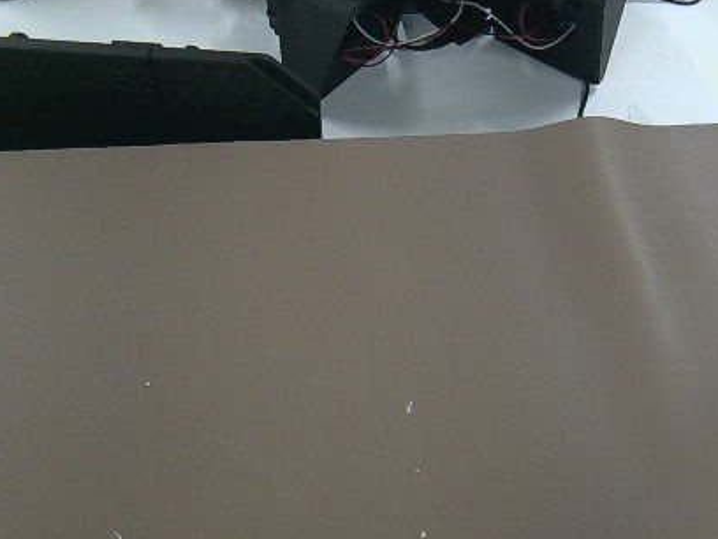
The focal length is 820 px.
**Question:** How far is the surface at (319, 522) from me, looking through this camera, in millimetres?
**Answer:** ~420mm.

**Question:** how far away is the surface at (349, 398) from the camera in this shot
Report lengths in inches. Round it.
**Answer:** ~18in.

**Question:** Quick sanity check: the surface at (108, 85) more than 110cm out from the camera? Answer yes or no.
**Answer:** No.

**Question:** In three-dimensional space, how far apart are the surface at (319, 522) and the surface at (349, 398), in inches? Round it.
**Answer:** ~3in.

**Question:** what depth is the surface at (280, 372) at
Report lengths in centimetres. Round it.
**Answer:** ~47cm.

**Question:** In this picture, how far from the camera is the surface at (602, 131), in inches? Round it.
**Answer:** ~22in.

